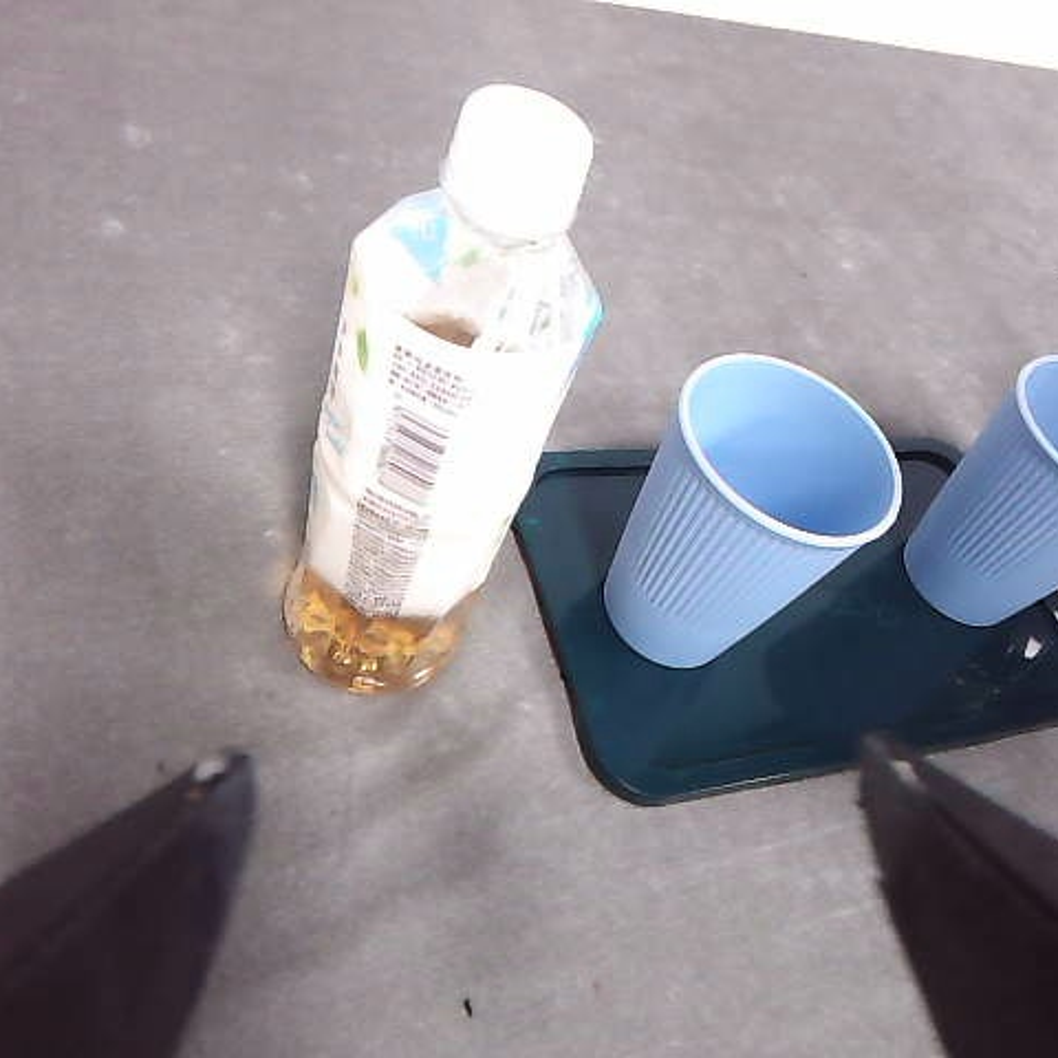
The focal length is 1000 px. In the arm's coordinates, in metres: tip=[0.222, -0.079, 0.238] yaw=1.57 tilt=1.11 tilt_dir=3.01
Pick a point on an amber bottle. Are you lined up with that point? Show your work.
Amber bottle: at (437, 452)
Going straight down, the gripper lands: below the picture
Error right in the picture ≈ -0.014 m
Error up in the picture ≈ 0.124 m
Picture right, in the arm's axes = (cos(yaw), sin(yaw)) = (cos(1.57), sin(1.57)) = (0.001, 1.000)
Picture up, in the arm's axes = (-sin(yaw), cos(yaw)) = (-1.000, 0.001)
Move = error right × picture right + error up × picture up = -0.014 × (0.001, 1.000) + 0.124 × (-1.000, 0.001) = (-0.124, -0.014) m
New position = tip + move = (0.222, -0.079) + (-0.124, -0.014) = (0.098, -0.093) m
Length of the move = √((-0.124)² + (-0.014)²) = 0.125 m
Lined up (within 0.02 m)? 0.125 ≥ 0.02, so no
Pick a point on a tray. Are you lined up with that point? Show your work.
Tray: at (807, 704)
Going straight down, the gripper lands: below the picture
Error right in the picture ≈ 0.159 m
Error up in the picture ≈ 0.159 m
Picture right, in the arm's axes = (cos(yaw), sin(yaw)) = (cos(1.57), sin(1.57)) = (0.001, 1.000)
Picture up, in the arm's axes = (-sin(yaw), cos(yaw)) = (-1.000, 0.001)
Move = error right × picture right + error up × picture up = 0.159 × (0.001, 1.000) + 0.159 × (-1.000, 0.001) = (-0.159, 0.159) m
New position = tip + move = (0.222, -0.079) + (-0.159, 0.159) = (0.063, 0.080) m
Length of the move = √((-0.159)² + 0.159²) = 0.225 m
Lined up (within 0.02 m)? 0.225 ≥ 0.02, so no
